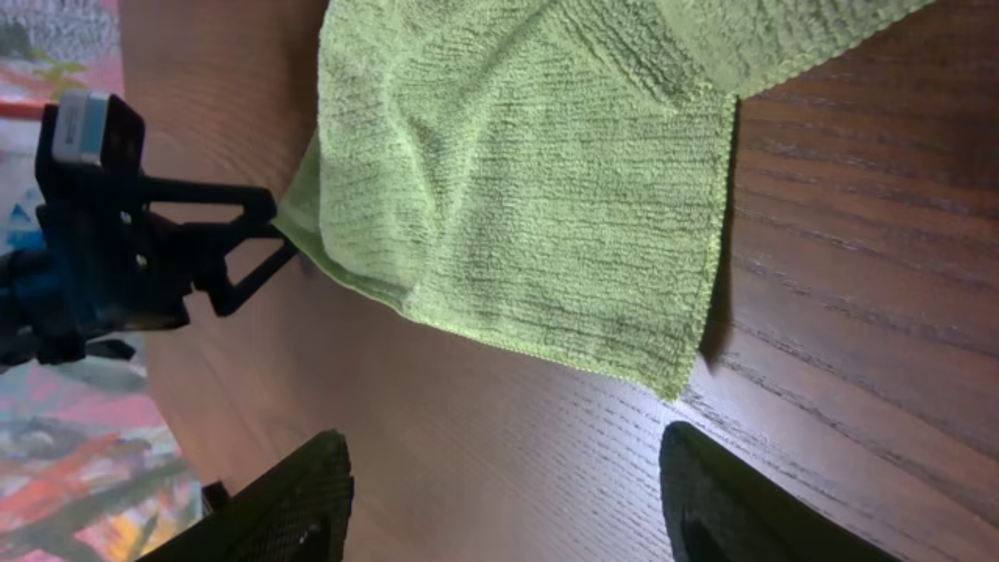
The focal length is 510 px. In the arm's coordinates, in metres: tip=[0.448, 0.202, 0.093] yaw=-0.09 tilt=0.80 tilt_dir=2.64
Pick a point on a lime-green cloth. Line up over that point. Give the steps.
Lime-green cloth: pixel (504, 200)
Going straight down, the gripper lands at: (699, 357)
Error right in the image ≈ -0.091 m
Error up in the image ≈ 0.051 m
Image right, in the arm's axes = (cos(yaw), sin(yaw)) = (cos(-0.09), sin(-0.09)) = (0.996, -0.090)
Image up, in the arm's axes = (-sin(yaw), cos(yaw)) = (0.090, 0.996)
Move = error right × image right + error up × image up = -0.091 × (0.996, -0.090) + 0.051 × (0.090, 0.996) = (-0.086, 0.059) m
Goal = tip + move = (0.448, 0.202) + (-0.086, 0.059) = (0.362, 0.261) m
Length of the move = √((-0.086)² + 0.059²) = 0.104 m
Lined up before the move (within 0.02 m)? 0.104 ≥ 0.02, so no
